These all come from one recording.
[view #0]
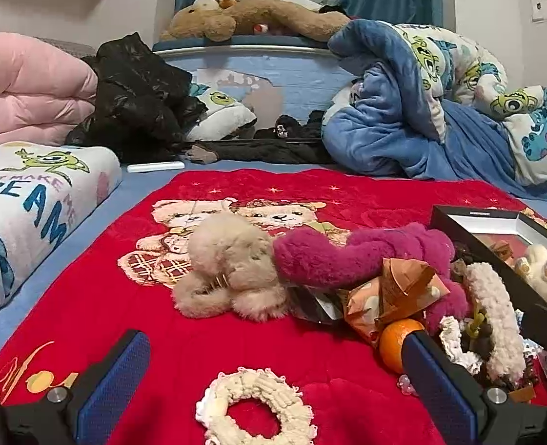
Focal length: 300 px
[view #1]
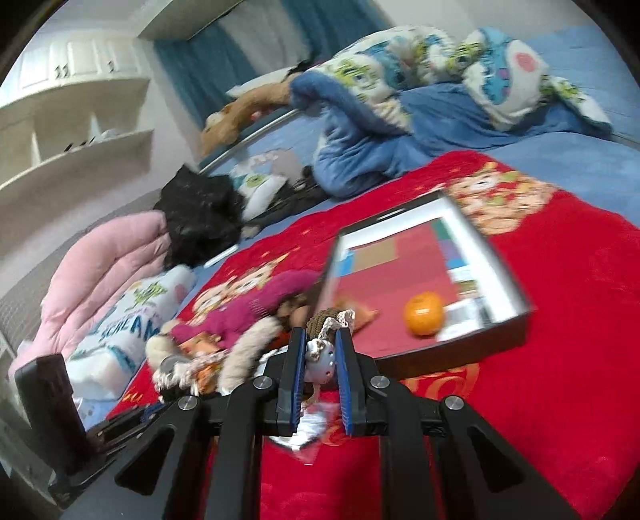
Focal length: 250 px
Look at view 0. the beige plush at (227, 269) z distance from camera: 21.8 cm
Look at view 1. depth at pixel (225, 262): 84.1 cm
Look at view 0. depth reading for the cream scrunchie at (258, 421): 13.9 cm
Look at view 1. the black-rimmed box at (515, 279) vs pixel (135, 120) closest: the black-rimmed box at (515, 279)
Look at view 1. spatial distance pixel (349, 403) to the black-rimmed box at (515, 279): 17.1 cm
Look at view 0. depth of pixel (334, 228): 43.2 cm
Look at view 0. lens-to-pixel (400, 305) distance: 18.0 cm
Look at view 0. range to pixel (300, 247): 20.7 cm
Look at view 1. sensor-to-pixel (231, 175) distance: 138.9 cm
